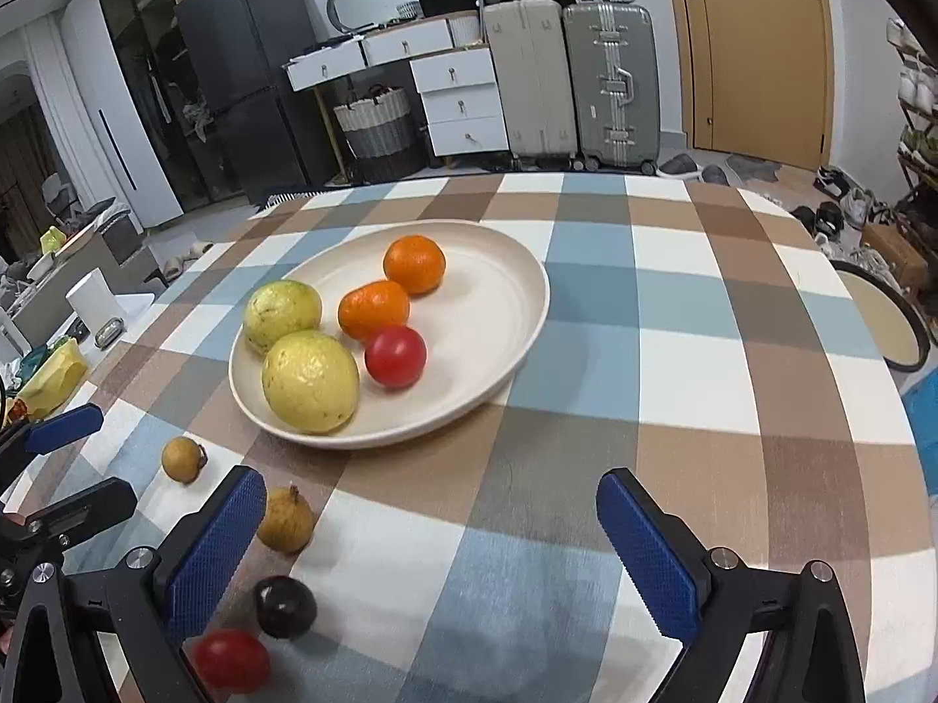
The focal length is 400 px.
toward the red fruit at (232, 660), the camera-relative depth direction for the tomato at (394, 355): closer
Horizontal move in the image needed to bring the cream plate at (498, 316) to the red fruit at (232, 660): left.
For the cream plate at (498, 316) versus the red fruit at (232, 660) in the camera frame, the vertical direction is up.
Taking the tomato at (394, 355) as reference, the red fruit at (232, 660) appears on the left side in the photo.
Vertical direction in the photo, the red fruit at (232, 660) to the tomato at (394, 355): up.
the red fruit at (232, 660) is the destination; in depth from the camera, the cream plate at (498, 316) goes closer
